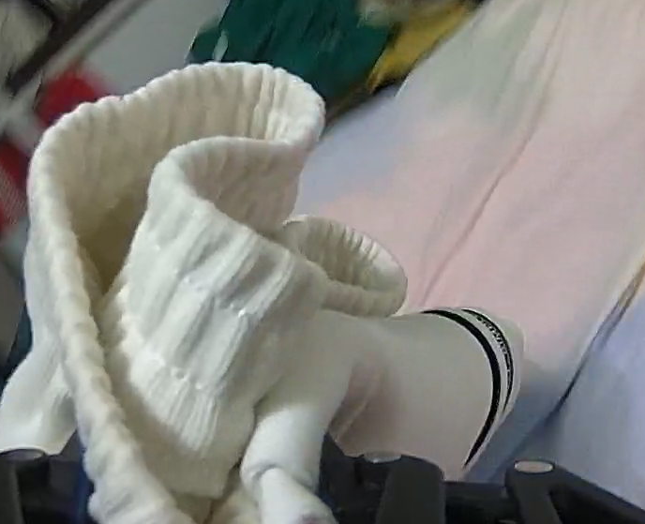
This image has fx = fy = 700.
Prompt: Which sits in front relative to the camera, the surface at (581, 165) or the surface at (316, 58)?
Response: The surface at (581, 165) is nearer the lens.

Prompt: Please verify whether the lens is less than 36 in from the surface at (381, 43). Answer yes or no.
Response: No

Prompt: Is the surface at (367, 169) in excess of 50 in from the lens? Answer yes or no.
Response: No

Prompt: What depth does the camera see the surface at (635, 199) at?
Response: Estimated at 17.2 in.

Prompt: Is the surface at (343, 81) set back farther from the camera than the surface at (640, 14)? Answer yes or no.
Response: Yes

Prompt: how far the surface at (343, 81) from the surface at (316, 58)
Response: That's roughly 2.8 in.

